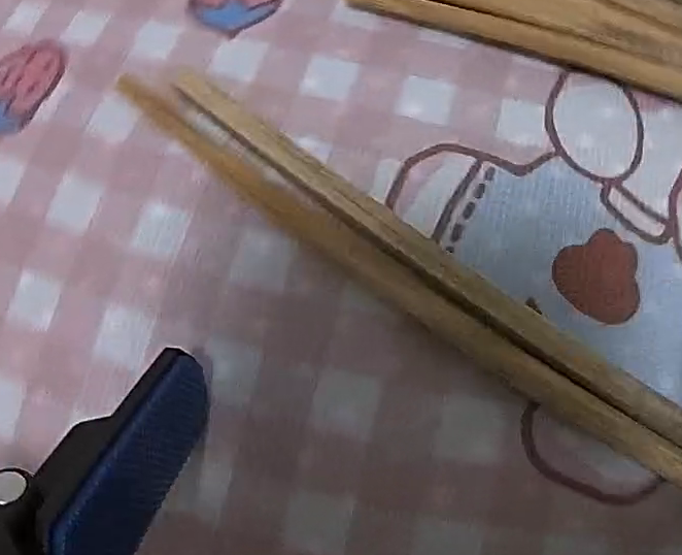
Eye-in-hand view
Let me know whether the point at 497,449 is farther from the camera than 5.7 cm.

Yes

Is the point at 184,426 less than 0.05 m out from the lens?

No

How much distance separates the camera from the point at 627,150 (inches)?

5.4 in

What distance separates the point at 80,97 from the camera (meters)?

0.147 m

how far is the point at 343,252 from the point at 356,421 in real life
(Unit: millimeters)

34 mm

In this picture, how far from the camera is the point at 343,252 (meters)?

0.130 m

